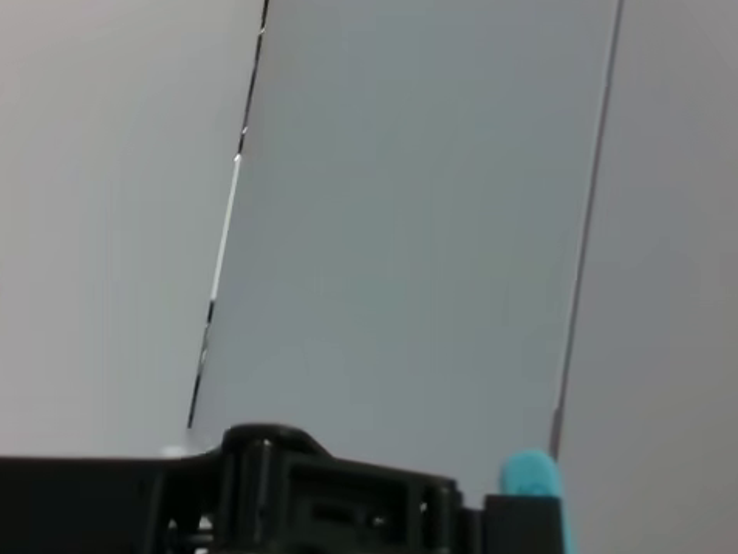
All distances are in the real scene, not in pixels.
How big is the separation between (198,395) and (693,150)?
19.61 inches

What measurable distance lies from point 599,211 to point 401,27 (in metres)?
0.25

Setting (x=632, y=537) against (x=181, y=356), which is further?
(x=181, y=356)

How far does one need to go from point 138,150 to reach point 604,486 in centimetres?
48.0

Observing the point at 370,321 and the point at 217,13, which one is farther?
the point at 217,13

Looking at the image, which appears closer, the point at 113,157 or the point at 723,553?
the point at 723,553

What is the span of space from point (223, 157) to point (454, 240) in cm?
29.7

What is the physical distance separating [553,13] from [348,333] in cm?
26.8

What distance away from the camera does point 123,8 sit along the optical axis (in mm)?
773

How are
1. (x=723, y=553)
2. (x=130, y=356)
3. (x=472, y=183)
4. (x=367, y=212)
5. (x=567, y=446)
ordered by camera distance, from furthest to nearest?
(x=130, y=356) > (x=367, y=212) > (x=472, y=183) > (x=567, y=446) > (x=723, y=553)

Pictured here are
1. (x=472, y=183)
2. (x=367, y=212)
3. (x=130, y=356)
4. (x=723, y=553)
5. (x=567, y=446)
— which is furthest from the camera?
(x=130, y=356)

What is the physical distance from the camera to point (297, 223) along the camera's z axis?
2.520ft

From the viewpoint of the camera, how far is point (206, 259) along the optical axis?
83.9cm

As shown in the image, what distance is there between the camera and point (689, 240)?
494mm

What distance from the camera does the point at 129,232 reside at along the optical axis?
0.79 m

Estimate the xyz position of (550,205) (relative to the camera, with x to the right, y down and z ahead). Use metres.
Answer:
(0.111, -0.044, 0.569)

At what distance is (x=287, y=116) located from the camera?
0.81m

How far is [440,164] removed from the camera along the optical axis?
64.9 centimetres

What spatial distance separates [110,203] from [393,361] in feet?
0.95

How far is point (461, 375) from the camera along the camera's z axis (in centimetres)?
60.1

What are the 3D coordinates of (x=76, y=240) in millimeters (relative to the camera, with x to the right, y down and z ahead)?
(-235, -29, 764)

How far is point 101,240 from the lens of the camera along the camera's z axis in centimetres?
77.7

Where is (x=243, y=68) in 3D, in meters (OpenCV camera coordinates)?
(-0.113, -0.189, 0.849)
